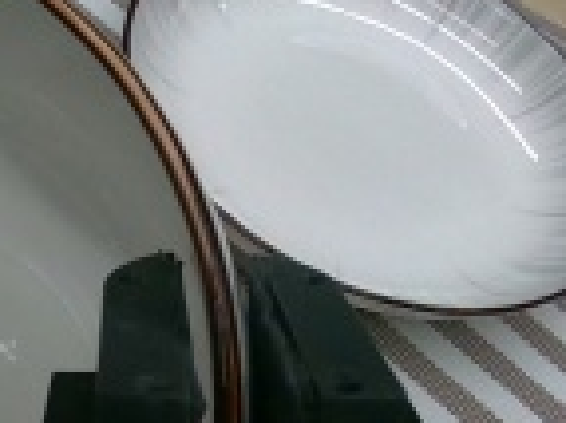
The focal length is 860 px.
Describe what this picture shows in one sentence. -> Dark gripper fingers are at the brown rim of a pale dish, with a shiny white oval dish with a dark rim beside it on a striped cloth.
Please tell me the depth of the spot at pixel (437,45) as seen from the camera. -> Estimated at 372 millimeters.
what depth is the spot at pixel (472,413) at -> The camera is 279 millimeters from the spot at pixel (472,413).
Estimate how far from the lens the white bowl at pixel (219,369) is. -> About 78 millimeters.
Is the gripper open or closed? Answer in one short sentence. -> The gripper's fingers are on either side of a dish's rim, so it isn't fully closed.
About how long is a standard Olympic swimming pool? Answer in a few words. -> 50 metres
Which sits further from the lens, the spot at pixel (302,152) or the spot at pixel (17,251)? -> Probably the spot at pixel (302,152).
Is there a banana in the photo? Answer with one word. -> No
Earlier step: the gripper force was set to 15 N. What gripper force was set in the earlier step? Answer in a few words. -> 15 N
